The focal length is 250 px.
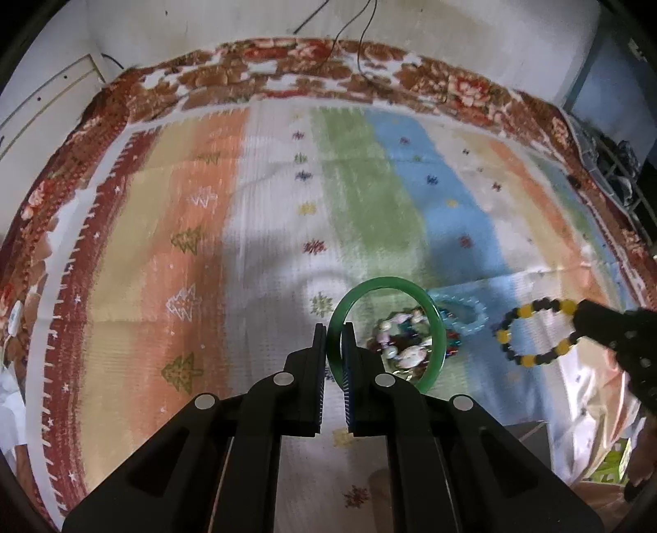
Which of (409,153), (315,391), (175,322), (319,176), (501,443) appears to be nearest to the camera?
(501,443)

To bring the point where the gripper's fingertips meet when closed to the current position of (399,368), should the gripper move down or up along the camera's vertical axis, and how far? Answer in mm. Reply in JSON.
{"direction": "down", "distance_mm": 51}

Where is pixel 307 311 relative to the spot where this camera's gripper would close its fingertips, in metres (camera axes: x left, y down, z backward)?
(0.022, 0.002, -0.090)

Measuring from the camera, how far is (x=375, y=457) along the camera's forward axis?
16.4cm

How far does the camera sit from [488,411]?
18.9 cm

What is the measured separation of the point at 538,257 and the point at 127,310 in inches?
21.52

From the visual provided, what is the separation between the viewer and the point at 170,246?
0.232 m

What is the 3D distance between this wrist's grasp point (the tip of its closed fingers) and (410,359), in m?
0.102

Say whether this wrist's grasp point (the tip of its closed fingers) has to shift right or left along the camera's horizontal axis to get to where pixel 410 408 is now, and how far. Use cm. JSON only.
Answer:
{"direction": "right", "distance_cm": 2.3}

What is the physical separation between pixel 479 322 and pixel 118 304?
0.387 metres

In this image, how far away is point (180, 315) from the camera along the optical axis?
201 millimetres

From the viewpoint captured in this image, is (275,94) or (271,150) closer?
(271,150)

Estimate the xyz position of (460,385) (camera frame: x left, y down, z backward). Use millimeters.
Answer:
(-123, 111, -203)

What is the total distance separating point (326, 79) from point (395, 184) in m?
0.436

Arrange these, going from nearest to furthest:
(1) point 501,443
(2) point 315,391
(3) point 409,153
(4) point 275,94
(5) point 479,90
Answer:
(1) point 501,443, (2) point 315,391, (3) point 409,153, (4) point 275,94, (5) point 479,90

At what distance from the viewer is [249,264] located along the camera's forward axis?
235 millimetres

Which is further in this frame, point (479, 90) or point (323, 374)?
point (479, 90)

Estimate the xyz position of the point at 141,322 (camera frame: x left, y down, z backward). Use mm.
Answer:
(186, 51, -190)

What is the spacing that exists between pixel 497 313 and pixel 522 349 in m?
0.058

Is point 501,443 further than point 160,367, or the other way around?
point 160,367

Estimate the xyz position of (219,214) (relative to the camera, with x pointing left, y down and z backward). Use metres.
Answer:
(0.128, -0.064, -0.261)

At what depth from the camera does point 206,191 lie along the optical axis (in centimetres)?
27.7

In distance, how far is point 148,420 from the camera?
144 mm

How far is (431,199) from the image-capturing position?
12.43 inches

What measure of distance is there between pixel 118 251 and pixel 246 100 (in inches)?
15.46

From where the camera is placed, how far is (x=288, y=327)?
0.695ft

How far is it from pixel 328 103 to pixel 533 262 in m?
0.478
